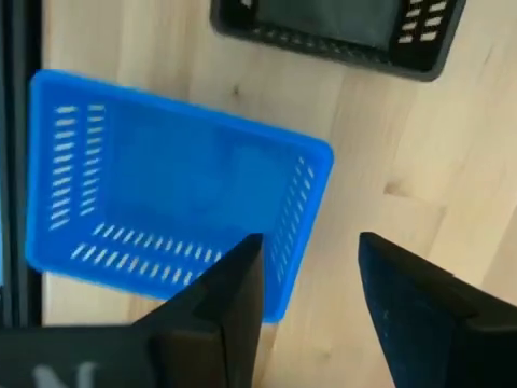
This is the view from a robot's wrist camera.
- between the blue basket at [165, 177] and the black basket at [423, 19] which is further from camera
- The blue basket.
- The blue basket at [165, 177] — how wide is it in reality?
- About 15.0 cm.
